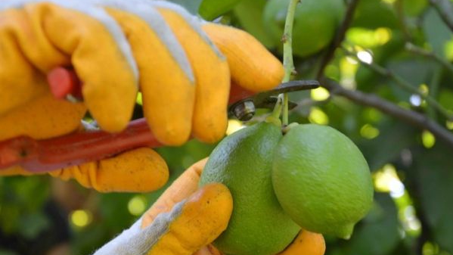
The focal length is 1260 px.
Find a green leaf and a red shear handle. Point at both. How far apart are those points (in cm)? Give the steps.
Green leaf: at (450, 201), depth ~ 113.0 cm
Red shear handle: at (74, 86), depth ~ 65.1 cm
Difference in the image plane ~ 27.4 cm
Depth difference = 113.0 - 65.1 = 47.9 cm
Total distance = sqrt(difference in the image plane**2 + depth difference**2) = sqrt(27.4**2 + 47.9**2) = 55.2 cm
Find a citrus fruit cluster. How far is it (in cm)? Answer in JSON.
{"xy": [287, 187], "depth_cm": 74.0}
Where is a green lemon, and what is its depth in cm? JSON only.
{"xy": [249, 194], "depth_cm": 75.9}
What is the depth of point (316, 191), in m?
0.74
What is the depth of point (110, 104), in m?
0.65
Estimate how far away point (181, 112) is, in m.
0.67
